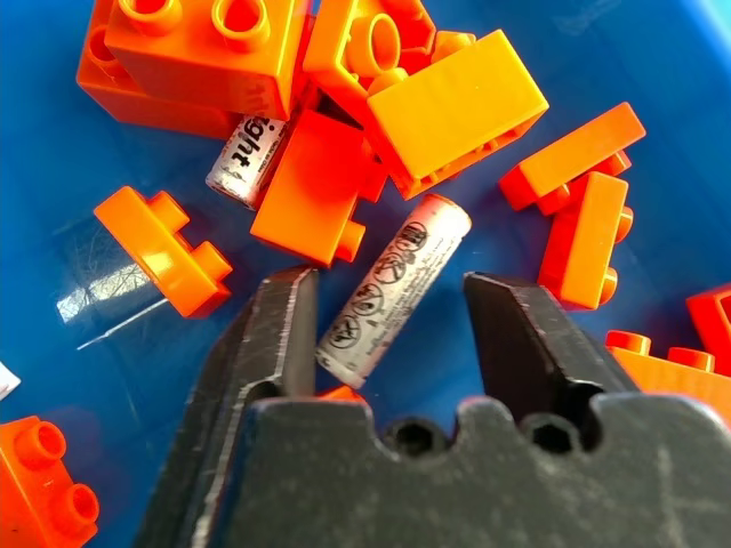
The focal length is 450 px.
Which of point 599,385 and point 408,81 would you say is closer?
point 599,385

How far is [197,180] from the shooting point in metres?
0.11

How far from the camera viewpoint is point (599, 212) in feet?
0.34

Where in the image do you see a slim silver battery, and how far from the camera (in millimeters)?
(394, 289), 102 millimeters

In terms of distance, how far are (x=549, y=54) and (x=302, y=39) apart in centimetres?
6.7

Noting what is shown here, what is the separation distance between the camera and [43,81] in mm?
112

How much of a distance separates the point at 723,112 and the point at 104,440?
17.0 centimetres

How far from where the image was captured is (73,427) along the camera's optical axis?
10.1 cm

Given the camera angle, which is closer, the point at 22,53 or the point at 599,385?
the point at 599,385

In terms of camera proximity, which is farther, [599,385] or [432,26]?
[432,26]

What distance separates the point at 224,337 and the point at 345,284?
4.2cm

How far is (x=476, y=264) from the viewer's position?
11.5 centimetres

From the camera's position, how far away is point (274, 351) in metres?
0.07

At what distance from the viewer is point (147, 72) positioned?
0.08m

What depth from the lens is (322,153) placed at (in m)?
0.10

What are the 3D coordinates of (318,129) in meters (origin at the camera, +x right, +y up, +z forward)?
(-0.009, 0.033, 0.102)

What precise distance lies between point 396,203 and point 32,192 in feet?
0.29

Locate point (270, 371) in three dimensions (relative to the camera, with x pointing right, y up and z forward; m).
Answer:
(-0.013, -0.014, 0.065)
